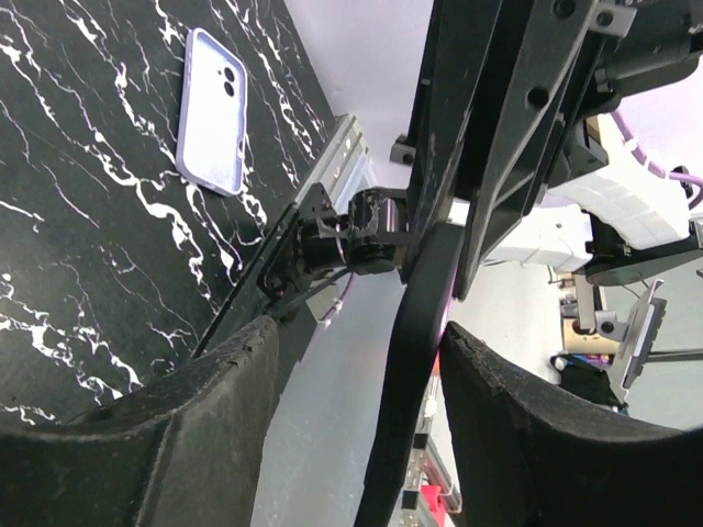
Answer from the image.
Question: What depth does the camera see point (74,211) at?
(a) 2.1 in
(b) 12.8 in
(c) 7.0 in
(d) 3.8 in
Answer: b

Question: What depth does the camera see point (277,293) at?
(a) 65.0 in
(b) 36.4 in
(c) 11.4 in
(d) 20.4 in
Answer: d

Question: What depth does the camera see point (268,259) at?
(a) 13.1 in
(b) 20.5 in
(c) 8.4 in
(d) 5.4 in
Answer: b

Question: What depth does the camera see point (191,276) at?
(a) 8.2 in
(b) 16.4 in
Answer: b

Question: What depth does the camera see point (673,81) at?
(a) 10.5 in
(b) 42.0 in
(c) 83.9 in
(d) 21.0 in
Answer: a

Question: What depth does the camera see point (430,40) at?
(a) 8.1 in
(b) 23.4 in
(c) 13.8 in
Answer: a

